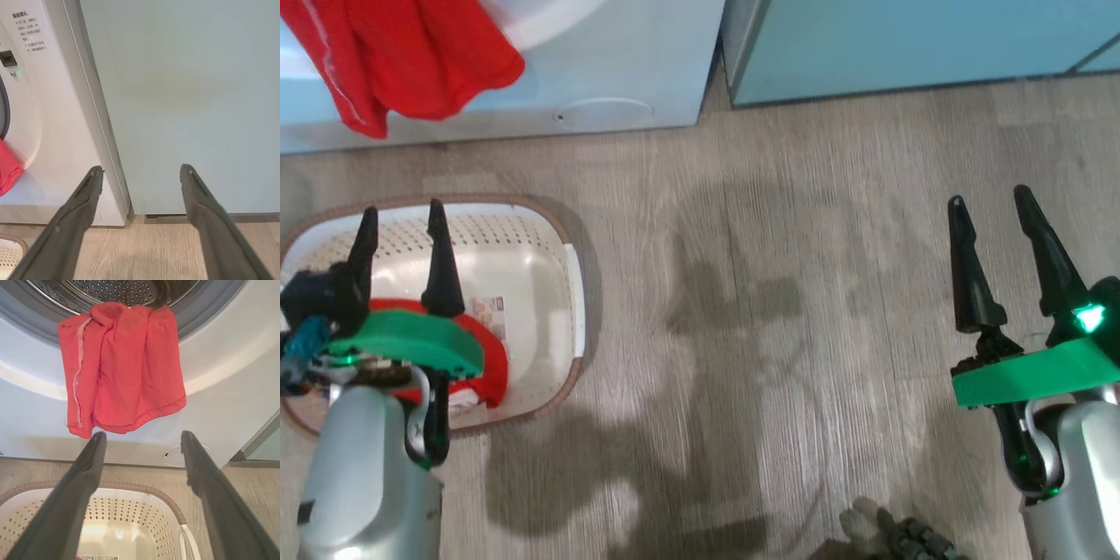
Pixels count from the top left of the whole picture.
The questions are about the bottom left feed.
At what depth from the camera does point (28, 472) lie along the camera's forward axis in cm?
46.9

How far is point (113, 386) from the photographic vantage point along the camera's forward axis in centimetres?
25.8

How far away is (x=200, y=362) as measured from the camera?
0.850ft

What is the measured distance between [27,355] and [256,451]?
47.1 cm

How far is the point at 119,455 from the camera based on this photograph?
0.44m

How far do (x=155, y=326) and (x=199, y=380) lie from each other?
100mm

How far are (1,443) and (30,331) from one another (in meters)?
0.28

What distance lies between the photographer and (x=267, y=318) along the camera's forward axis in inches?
8.21

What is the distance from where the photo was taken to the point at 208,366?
10.31 inches

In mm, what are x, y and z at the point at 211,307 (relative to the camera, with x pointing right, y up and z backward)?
(80, 127, -206)

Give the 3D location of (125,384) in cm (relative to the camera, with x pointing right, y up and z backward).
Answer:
(-1.8, 4.7, -25.1)

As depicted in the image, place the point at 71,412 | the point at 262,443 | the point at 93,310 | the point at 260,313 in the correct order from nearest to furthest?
the point at 260,313, the point at 93,310, the point at 71,412, the point at 262,443

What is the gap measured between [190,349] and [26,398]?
0.25m

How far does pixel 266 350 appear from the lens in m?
0.23

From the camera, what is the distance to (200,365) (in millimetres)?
262

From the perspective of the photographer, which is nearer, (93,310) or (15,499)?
(93,310)

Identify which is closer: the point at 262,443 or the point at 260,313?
the point at 260,313
